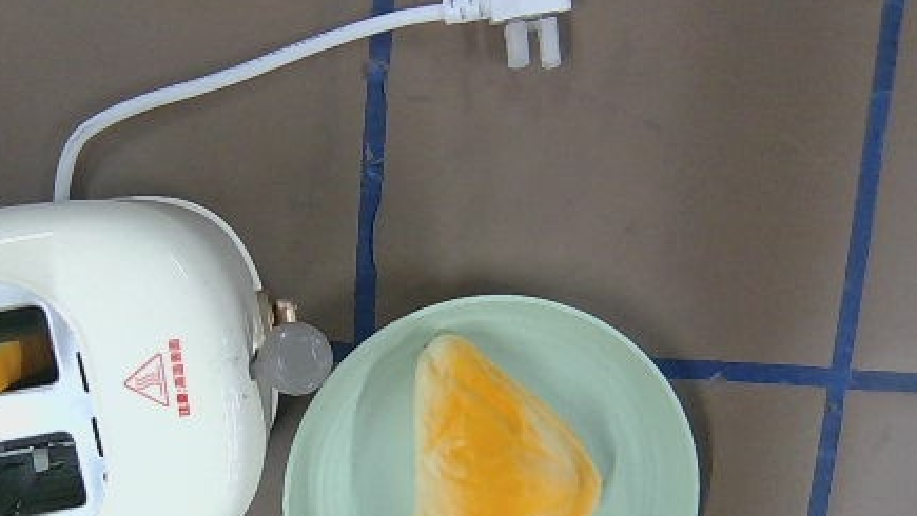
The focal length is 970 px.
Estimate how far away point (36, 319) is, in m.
0.323
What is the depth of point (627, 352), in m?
0.457
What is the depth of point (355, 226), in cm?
46.0
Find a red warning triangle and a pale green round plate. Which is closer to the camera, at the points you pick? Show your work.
Red warning triangle: pixel (146, 382), depth: about 31.0 cm
Pale green round plate: pixel (353, 455), depth: about 47.6 cm
Comparison: 31.0 < 47.6
Closer to the camera: red warning triangle
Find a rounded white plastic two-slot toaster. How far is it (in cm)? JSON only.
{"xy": [104, 470], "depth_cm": 32.0}
